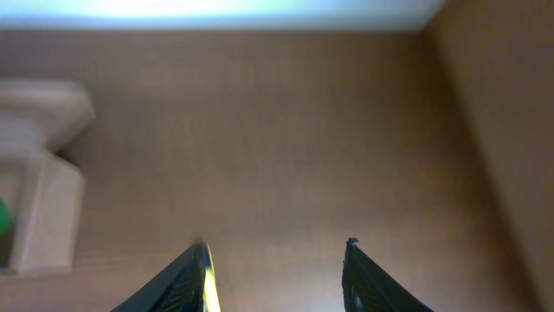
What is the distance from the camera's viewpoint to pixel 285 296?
407mm

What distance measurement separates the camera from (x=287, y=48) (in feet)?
1.82

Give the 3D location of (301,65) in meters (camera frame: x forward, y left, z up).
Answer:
(0.547, -0.053, 0.174)

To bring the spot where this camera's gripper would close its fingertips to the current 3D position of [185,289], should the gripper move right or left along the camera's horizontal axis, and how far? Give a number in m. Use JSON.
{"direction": "left", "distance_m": 0.024}

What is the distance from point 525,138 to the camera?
47.7cm

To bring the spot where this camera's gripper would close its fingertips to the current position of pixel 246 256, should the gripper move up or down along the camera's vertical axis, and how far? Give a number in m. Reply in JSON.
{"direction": "down", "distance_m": 0.116}

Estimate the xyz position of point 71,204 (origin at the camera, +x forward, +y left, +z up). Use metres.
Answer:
(0.384, 0.280, -0.069)

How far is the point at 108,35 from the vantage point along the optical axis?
0.50 meters

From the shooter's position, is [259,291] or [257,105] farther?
[257,105]

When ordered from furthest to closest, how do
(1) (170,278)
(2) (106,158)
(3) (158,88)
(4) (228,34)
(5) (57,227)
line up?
(4) (228,34)
(3) (158,88)
(2) (106,158)
(5) (57,227)
(1) (170,278)

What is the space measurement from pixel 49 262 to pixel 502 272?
26.85 inches

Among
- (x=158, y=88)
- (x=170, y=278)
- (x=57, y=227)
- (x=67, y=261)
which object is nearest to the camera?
(x=170, y=278)

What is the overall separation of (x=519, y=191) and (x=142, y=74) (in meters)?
0.69

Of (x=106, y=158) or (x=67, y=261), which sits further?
(x=106, y=158)

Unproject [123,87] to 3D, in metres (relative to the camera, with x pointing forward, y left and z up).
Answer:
(0.469, 0.254, 0.113)

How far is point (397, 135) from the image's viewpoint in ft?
1.74

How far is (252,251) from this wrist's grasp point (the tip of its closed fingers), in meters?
0.34

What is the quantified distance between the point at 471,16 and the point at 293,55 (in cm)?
36.2

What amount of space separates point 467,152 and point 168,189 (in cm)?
55.7

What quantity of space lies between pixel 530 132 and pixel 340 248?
0.38 m

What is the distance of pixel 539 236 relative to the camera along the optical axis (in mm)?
469

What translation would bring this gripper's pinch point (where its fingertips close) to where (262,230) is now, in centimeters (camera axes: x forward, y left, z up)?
(33.7, 1.8, -8.2)

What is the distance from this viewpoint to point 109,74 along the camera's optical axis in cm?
47.3

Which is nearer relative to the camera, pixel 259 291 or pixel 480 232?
pixel 259 291

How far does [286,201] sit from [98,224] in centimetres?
27.7

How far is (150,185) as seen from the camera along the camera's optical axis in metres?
0.43

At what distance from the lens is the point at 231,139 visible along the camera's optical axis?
18.57 inches
